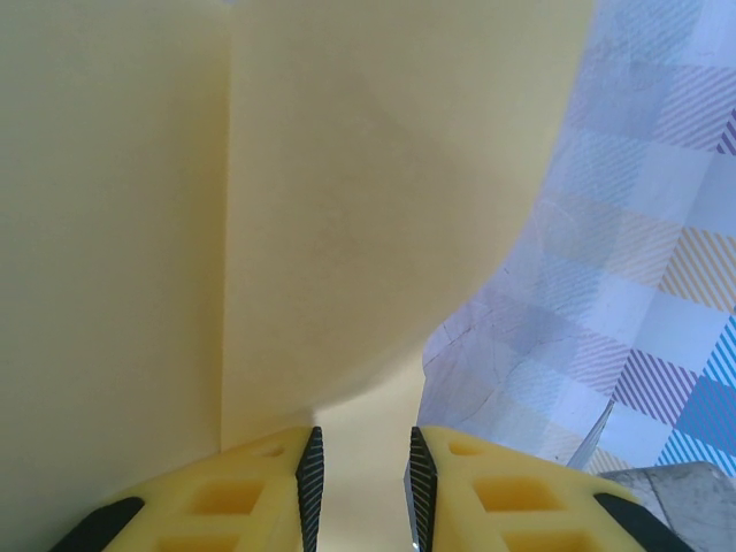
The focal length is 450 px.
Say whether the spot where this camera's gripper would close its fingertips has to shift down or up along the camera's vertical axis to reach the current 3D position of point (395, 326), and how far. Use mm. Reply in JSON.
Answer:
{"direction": "up", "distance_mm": 24}

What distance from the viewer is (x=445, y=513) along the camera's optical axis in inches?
2.43

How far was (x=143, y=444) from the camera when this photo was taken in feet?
0.212

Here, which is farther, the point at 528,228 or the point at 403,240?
the point at 528,228

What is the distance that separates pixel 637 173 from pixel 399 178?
0.204 m

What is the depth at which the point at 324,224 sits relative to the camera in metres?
0.078

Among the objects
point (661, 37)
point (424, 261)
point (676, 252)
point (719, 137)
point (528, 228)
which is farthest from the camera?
point (676, 252)

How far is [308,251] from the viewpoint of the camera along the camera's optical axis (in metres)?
0.078

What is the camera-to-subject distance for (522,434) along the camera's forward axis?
0.254 meters

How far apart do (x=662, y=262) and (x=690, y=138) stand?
0.634ft

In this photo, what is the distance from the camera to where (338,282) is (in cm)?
8.6

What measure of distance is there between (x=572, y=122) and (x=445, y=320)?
7.7 centimetres

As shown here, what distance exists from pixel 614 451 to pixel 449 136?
719mm

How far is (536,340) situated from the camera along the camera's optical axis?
0.203 meters

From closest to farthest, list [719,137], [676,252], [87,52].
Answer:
[87,52] < [719,137] < [676,252]

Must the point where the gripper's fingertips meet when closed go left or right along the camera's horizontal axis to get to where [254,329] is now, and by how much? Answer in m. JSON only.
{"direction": "left", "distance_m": 0.018}

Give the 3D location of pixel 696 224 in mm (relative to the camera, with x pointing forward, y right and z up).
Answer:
(532, 399, 63)

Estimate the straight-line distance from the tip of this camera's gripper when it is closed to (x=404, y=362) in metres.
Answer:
0.027

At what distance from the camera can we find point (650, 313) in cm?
58.4

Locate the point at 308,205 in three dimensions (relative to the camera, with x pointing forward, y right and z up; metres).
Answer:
(0.074, -0.009, 0.012)

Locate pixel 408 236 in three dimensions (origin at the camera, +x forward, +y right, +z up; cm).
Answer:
(9.7, 1.0, 0.9)

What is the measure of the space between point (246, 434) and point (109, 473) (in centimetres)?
2.4

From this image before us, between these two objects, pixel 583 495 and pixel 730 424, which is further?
pixel 730 424

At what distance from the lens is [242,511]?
2.72 inches

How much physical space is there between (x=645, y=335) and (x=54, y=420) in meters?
0.682

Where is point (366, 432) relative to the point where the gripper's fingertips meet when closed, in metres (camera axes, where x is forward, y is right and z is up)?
(0.020, 0.000, -0.004)

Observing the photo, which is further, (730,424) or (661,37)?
(730,424)
